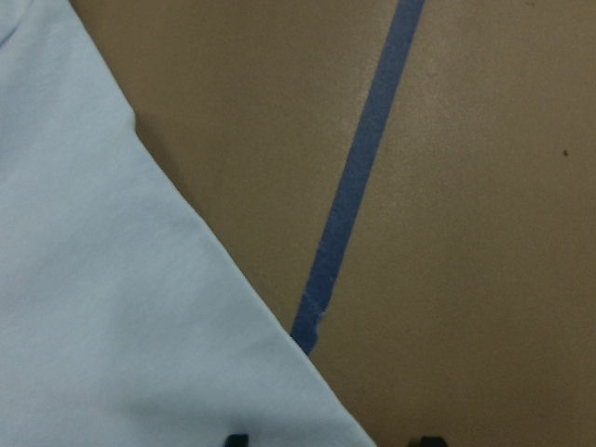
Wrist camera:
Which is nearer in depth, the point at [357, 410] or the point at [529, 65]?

the point at [357, 410]

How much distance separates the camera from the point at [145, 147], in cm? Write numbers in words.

sixteen centimetres

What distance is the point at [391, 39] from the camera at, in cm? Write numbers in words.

eighteen centimetres

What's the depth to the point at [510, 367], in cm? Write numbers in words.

sixteen centimetres

